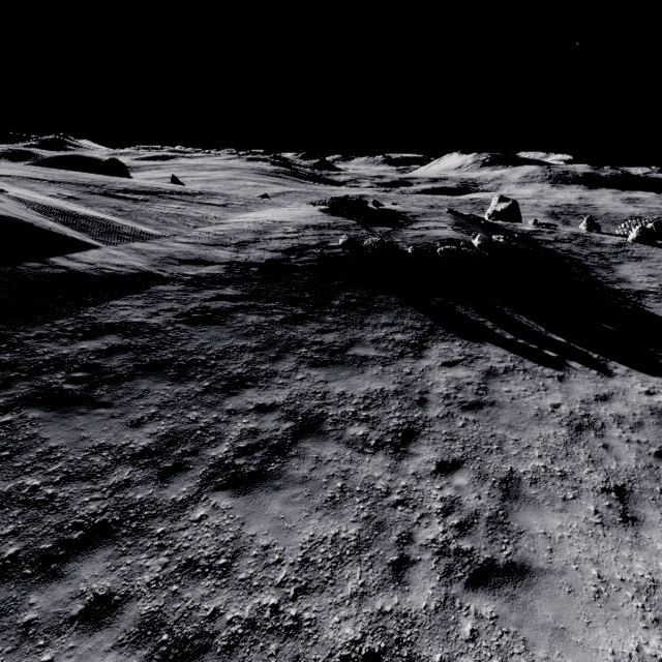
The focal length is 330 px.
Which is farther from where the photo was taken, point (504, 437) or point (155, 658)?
point (504, 437)

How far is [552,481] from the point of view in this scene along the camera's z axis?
657cm

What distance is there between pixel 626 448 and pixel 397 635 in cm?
682

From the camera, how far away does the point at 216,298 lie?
12.0 meters

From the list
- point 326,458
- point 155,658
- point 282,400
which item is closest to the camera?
point 155,658

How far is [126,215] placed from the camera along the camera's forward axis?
18.7 m

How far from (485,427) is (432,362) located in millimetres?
2777

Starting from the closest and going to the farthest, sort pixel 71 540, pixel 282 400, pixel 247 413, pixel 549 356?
pixel 71 540 → pixel 247 413 → pixel 282 400 → pixel 549 356

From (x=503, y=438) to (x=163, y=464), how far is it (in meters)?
7.12

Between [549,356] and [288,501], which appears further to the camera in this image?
[549,356]

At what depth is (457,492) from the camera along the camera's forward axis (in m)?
6.20

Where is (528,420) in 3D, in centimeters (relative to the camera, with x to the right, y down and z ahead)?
(485, 220, 815)

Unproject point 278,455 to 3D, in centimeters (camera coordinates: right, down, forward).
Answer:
(-103, 245, 651)

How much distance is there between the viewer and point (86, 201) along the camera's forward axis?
1967cm

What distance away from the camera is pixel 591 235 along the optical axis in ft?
93.4

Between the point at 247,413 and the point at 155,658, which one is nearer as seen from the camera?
the point at 155,658

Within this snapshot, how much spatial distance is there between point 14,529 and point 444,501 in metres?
6.65

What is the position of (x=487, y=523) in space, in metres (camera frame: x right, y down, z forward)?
(2.69, 3.32, 5.69)

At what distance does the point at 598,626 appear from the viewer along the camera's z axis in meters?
4.48

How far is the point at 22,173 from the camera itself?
24172mm

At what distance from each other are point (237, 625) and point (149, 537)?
181 centimetres

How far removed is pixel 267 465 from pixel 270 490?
21.1 inches

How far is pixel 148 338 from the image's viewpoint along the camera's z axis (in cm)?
902
